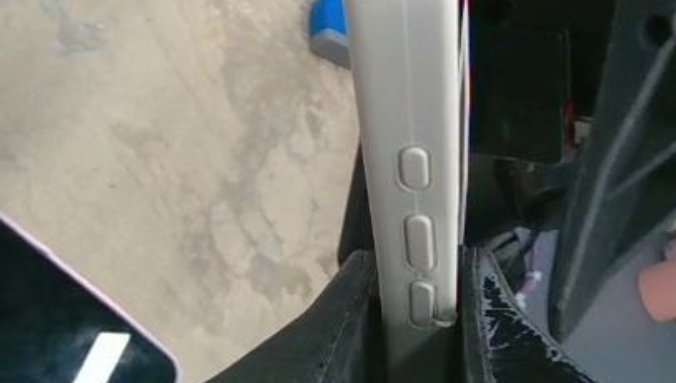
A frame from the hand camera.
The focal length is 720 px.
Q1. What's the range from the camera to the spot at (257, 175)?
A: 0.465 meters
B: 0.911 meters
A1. A

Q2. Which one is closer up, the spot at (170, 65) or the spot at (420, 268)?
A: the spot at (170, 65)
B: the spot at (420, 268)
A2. B

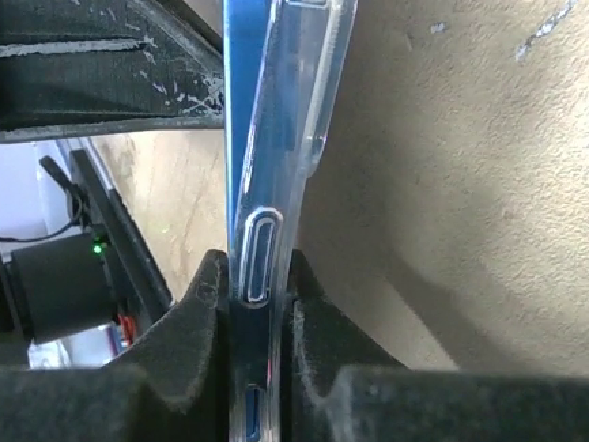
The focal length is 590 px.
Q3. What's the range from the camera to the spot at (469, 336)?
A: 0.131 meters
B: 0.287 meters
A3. A

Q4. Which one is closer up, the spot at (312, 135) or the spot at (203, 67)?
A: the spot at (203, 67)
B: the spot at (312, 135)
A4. B

